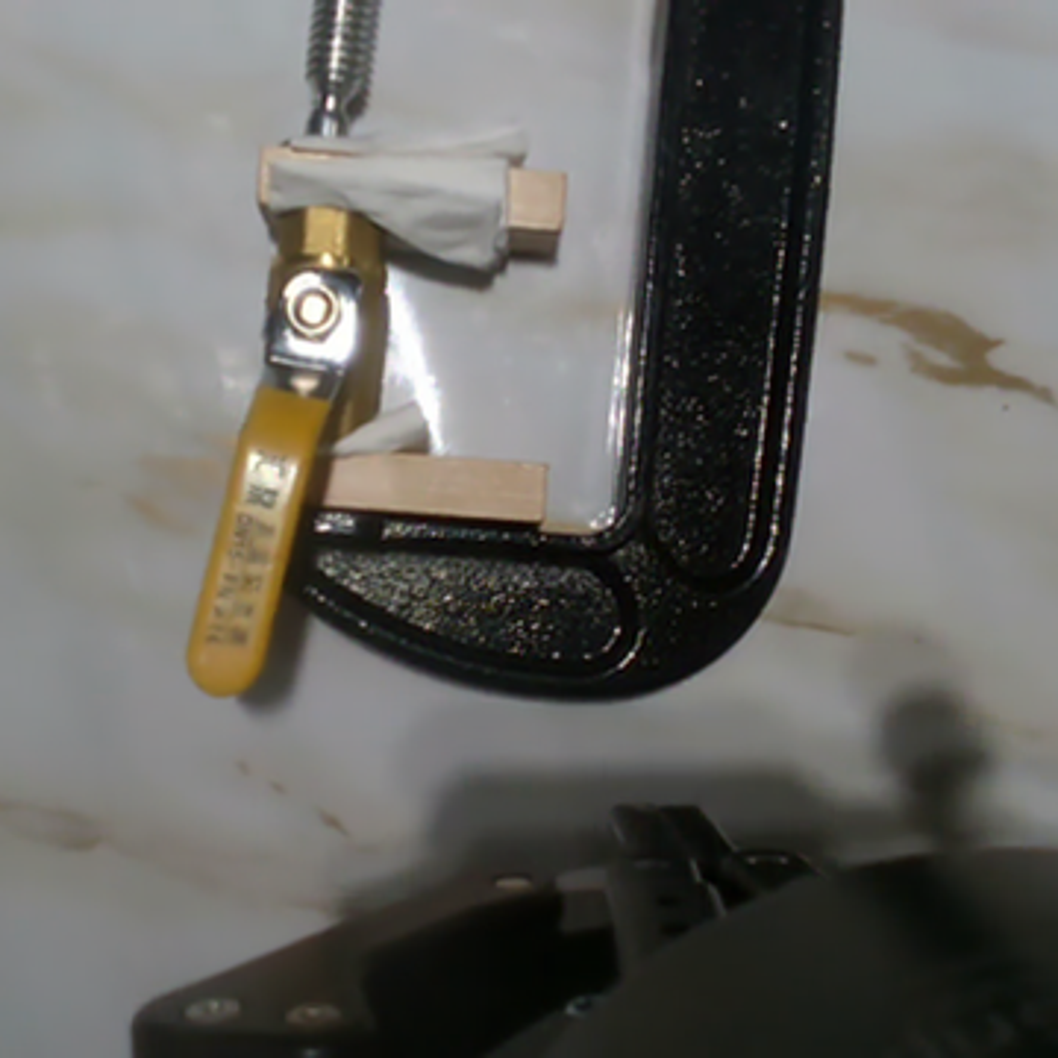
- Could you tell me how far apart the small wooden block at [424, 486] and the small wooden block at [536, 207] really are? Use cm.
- approx 7.4 cm
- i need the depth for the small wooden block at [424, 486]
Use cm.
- The depth is 32.5 cm.
